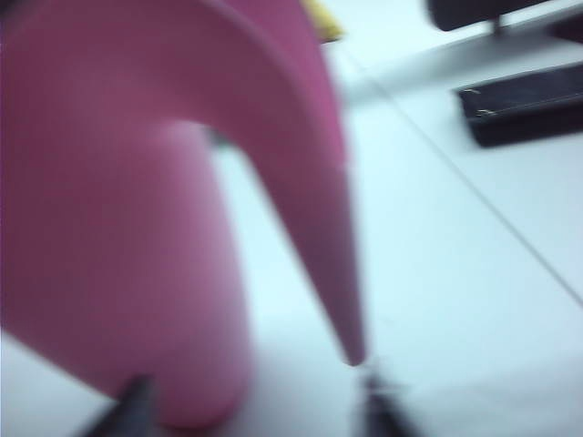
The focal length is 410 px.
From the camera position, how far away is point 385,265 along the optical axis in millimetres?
297

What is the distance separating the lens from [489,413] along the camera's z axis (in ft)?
0.667

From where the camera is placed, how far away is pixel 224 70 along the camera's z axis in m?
0.098

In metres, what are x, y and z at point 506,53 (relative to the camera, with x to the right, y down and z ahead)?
(0.265, -0.207, 0.524)

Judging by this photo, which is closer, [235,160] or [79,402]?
[79,402]

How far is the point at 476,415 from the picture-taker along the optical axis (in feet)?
0.669

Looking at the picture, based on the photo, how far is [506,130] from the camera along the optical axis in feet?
1.218

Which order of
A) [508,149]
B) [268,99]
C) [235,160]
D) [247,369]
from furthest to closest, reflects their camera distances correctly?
[235,160] > [508,149] > [247,369] > [268,99]

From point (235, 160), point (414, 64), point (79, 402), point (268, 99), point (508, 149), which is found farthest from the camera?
point (414, 64)

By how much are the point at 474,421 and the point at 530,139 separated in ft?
0.868

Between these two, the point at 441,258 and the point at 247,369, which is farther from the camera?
the point at 441,258

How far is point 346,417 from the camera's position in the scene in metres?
0.221

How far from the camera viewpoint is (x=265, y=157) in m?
0.113

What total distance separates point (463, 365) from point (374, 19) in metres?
0.727

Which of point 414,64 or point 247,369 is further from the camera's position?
point 414,64

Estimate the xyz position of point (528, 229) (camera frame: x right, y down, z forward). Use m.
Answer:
(0.161, 0.009, 0.288)

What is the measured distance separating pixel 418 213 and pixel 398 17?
0.572 meters

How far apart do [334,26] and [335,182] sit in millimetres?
712

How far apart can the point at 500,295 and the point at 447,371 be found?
0.206 ft

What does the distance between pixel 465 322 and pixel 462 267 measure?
1.74 inches

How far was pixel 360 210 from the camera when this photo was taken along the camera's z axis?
353mm

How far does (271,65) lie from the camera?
0.098 m

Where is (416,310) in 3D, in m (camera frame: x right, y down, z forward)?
(0.075, 0.059, 0.261)
